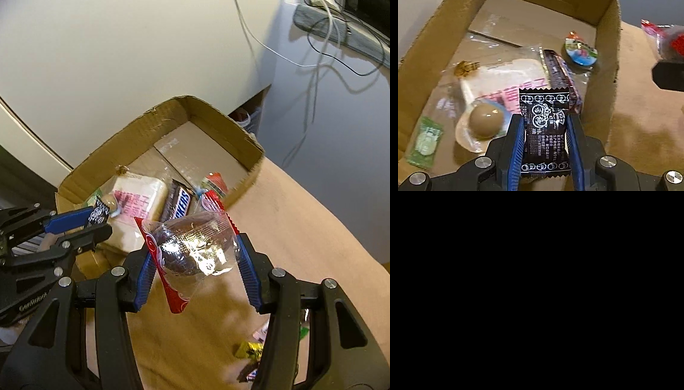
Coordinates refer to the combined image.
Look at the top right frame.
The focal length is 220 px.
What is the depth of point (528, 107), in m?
0.120
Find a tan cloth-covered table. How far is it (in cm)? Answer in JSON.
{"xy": [649, 112], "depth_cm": 24.5}
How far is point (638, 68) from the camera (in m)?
0.276
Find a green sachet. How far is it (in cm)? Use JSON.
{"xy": [425, 140], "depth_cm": 17.1}
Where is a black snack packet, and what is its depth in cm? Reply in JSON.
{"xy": [545, 131], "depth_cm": 11.5}
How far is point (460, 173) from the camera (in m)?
0.070
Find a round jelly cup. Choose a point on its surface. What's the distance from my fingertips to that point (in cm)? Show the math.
Where the fingertips would meet: at (545, 120), depth: about 13.1 cm
Round jelly cup: at (581, 55), depth: about 23.8 cm
Forward = object depth - fingertip depth = 23.8 - 13.1 = 10.7 cm
Right of the fingertips: about 3.9 cm
Down from the fingertips: about -4.4 cm
Distance = sqrt(forward^2 + right^2 + down^2) = sqrt(10.7^2 + 3.9^2 + (-4.4)^2) = 12.2 cm
